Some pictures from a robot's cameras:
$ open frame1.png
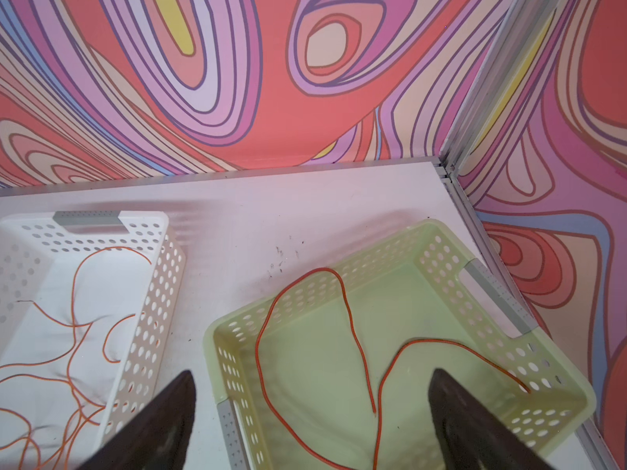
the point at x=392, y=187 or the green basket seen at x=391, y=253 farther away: point at x=392, y=187
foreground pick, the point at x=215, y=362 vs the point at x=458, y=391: point at x=458, y=391
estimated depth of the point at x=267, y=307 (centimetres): 27.8
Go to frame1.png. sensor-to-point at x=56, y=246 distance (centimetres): 35.3
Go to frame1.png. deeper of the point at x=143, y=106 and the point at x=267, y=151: point at x=267, y=151
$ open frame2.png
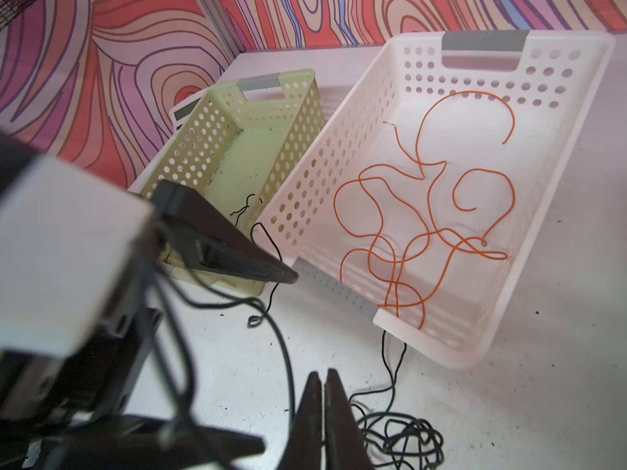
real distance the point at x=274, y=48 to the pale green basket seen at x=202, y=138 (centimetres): 36.5
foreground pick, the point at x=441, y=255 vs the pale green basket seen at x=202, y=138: point at x=441, y=255
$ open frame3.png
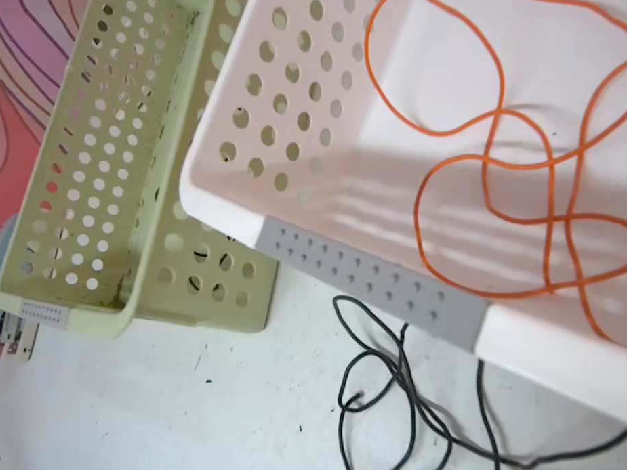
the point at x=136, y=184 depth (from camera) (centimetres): 40.4
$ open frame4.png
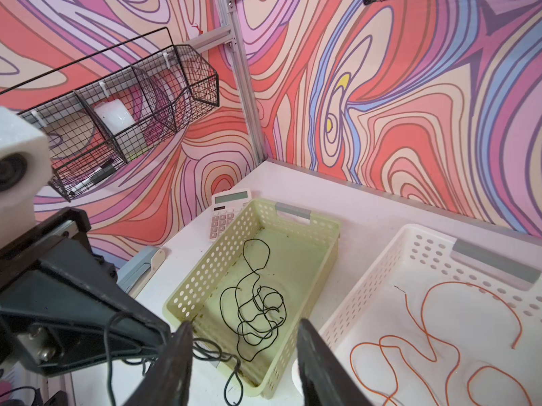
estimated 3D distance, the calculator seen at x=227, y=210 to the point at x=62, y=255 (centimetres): 50.0
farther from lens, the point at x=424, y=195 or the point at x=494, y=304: point at x=424, y=195
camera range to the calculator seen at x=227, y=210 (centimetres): 61.5
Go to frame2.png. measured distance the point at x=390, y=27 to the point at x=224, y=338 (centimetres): 55.8
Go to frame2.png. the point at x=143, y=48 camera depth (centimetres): 56.9
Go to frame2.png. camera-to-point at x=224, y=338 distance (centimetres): 31.3
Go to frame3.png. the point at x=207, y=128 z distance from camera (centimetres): 19.3
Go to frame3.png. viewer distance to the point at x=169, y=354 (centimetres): 31.3
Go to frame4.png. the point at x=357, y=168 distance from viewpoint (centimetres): 63.5
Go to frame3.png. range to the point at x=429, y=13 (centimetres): 23.5
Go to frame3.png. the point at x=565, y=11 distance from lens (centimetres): 18.4
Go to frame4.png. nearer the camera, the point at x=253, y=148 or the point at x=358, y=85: point at x=358, y=85
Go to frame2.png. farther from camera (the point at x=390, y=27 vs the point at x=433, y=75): point at x=390, y=27
